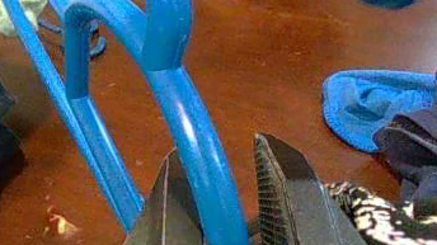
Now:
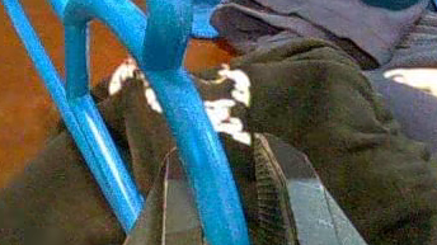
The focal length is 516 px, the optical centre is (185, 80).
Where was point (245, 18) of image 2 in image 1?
[412, 144]
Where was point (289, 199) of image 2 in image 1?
on the gripper
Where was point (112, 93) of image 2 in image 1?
hidden
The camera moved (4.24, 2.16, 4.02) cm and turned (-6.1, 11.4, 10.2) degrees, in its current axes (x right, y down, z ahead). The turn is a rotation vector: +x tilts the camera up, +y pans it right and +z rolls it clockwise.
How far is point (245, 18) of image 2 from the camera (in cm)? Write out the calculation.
In image 1: (412, 144)
Lens distortion: small
Without the rotation = (412, 144) rotated by (6.1, -11.4, -10.2) degrees = (300, 57)
Shift in x = 300 - 245 = 55 px
Pixels from centre = 300 - 185 = 115 px
Depth = (focal length * move right - pixels from centre * move ahead) / shift = (516 * 4.24 - 115 * 4.02) / 55 = (2187.84 - 462.3) / 55 = 1725.54 / 55 = 31.4 cm
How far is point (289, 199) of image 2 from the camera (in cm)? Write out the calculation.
In image 1: it moves with the camera, so can't triangulate
Depth ~ 8.2 cm
